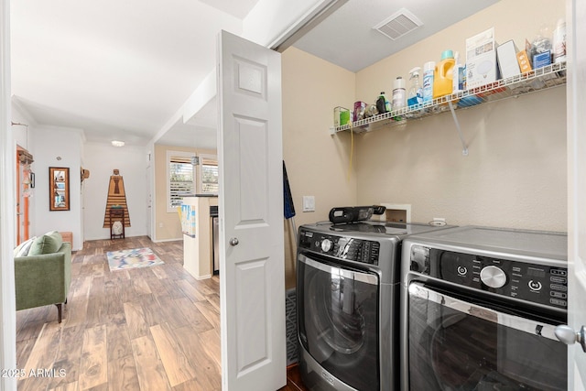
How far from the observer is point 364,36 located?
1.85 meters

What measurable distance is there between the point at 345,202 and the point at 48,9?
2.72 metres

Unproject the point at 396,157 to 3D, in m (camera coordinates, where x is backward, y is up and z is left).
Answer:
(-2.07, 0.30, -0.80)

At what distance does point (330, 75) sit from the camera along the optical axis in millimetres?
2191

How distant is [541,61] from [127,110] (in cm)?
511

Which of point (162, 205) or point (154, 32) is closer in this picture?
point (154, 32)

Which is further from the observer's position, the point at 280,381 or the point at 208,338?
the point at 208,338

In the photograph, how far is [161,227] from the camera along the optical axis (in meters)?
6.84

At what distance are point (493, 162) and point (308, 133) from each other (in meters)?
1.18

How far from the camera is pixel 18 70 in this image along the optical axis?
2.99m

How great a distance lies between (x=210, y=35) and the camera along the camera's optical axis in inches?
93.4

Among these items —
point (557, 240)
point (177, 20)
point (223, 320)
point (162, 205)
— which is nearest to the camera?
point (557, 240)

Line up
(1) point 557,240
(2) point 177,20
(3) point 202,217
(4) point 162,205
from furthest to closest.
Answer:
(4) point 162,205 > (3) point 202,217 > (2) point 177,20 > (1) point 557,240

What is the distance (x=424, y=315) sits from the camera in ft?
3.43

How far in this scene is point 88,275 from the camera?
4066mm

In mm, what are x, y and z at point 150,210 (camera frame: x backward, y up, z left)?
(-7238, -395, 3835)

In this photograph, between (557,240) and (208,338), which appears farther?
(208,338)

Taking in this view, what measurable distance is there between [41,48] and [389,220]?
141 inches

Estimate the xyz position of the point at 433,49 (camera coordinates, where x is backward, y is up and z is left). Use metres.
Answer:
(-1.82, 0.99, -0.95)

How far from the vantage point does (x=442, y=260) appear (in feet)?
3.30

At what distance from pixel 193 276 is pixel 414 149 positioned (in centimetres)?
354

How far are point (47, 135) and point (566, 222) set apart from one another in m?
7.70

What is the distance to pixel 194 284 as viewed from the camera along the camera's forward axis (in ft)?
12.2
